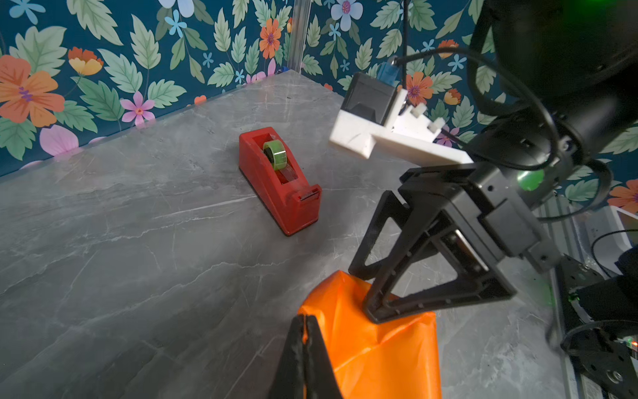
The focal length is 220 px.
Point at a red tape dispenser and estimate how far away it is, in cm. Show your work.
Position in the image: (269, 167)
Opposite edges: (248, 132), (311, 223)
Size in the image = sqrt((311 - 248)^2 + (223 - 132)^2) = 111 px
True size ≈ 16.0 cm
Depth = focal length * true size / size in the image = 220 * 16.0 / 111 = 31.7 cm
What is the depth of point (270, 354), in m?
0.23
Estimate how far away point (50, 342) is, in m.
0.20
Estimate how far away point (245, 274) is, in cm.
27.7
